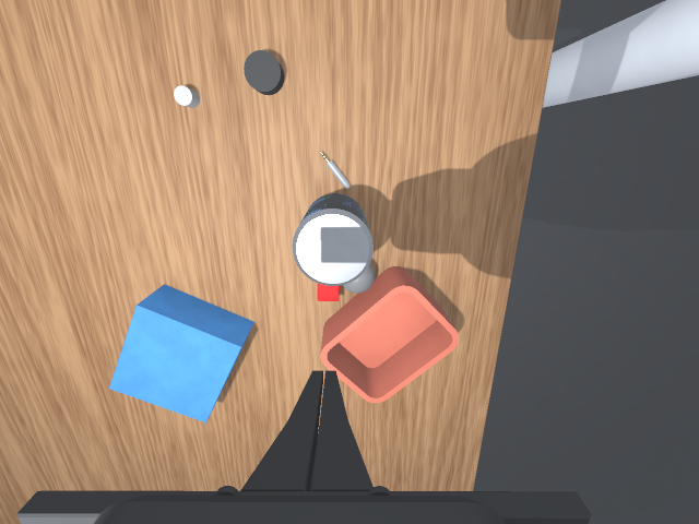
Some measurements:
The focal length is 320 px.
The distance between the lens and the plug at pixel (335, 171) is 36.3 cm.
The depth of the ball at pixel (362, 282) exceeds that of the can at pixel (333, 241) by 8.7 cm.
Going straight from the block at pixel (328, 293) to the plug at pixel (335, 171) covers 14.4 cm.
